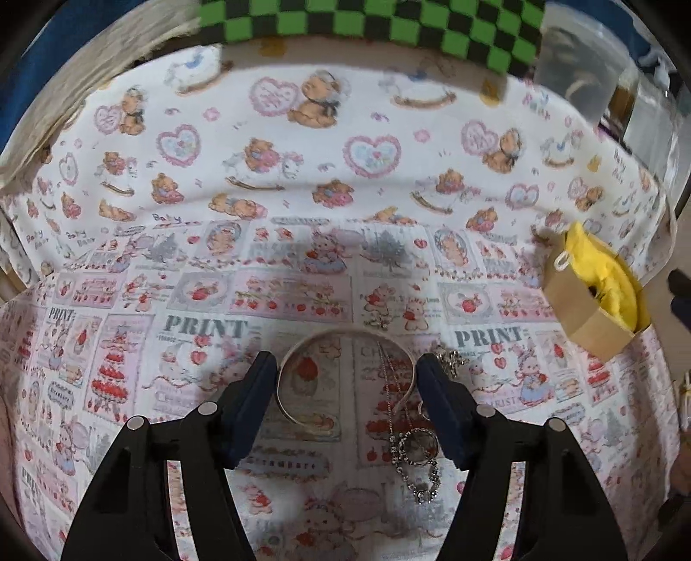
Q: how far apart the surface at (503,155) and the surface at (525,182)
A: about 3.7 centimeters
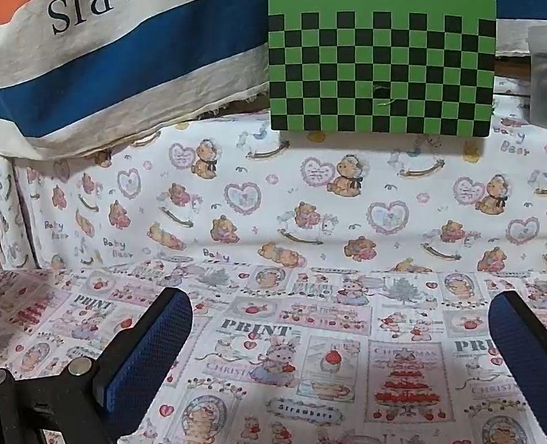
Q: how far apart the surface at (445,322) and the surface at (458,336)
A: about 1.8 centimeters
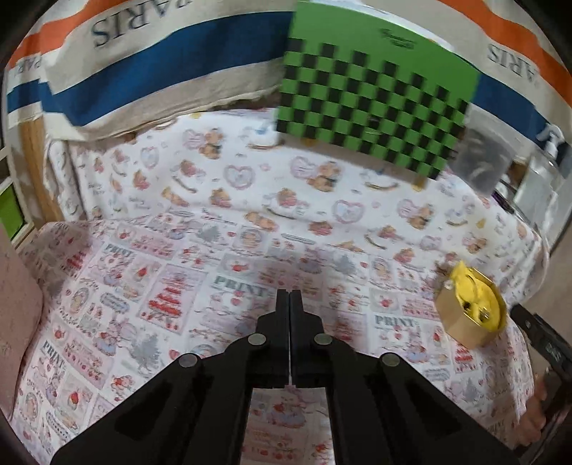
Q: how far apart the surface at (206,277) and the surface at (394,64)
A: about 26.8 centimeters
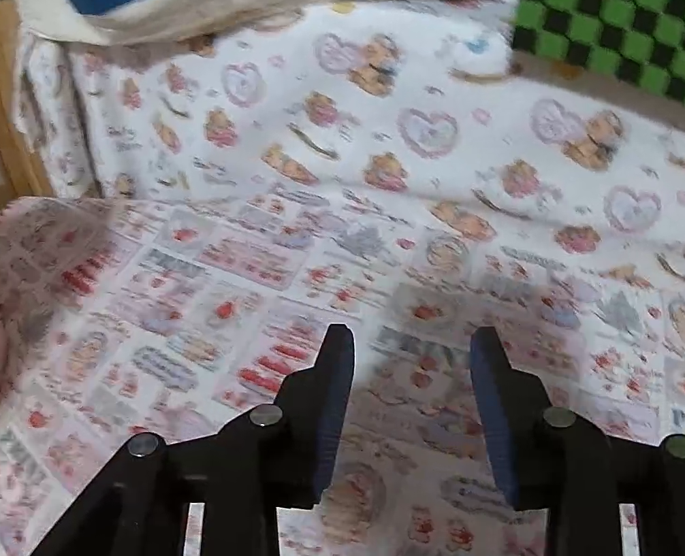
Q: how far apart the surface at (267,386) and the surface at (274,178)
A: about 17.1 centimeters
